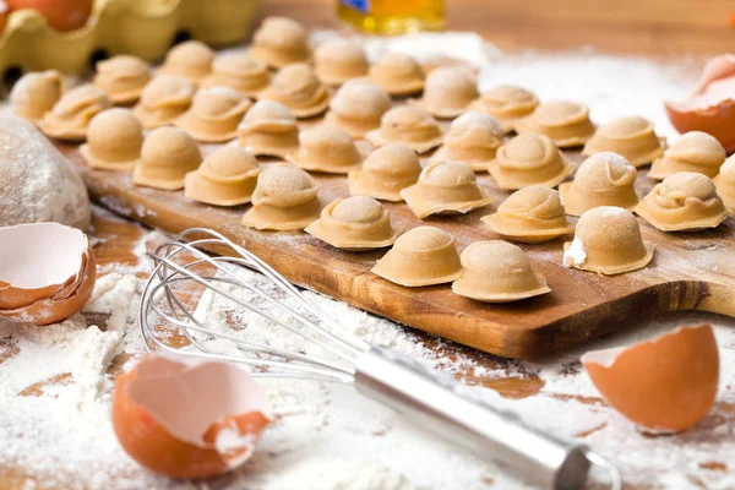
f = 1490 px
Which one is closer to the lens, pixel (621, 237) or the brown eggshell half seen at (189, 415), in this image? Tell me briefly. Going with the brown eggshell half seen at (189, 415).
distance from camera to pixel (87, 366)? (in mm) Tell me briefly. Roughly 497 mm from the viewpoint.
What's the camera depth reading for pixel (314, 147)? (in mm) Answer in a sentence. It's 625 mm away.
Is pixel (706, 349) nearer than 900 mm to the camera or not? Yes
